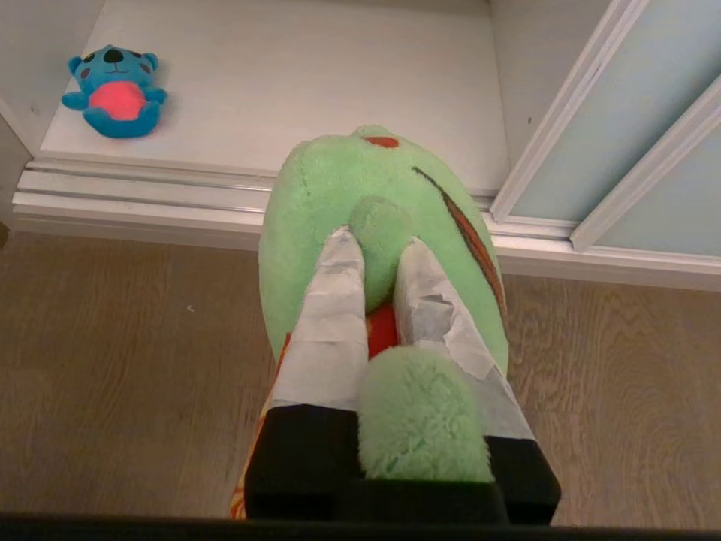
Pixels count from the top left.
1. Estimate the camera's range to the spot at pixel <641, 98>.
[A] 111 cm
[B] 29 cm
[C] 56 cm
[C]
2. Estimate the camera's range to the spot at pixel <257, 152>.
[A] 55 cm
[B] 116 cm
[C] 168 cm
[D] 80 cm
[D]
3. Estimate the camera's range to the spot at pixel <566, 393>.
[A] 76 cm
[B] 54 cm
[A]
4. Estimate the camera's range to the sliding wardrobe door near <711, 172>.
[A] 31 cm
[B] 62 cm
[B]
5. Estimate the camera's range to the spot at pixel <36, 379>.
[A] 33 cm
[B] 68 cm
[B]
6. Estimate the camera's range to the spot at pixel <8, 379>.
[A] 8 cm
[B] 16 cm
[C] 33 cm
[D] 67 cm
[D]
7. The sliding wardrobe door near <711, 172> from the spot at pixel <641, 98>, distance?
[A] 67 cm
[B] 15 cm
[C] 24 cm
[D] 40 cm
[B]
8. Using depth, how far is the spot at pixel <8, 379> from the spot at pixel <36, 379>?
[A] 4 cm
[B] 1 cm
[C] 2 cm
[A]
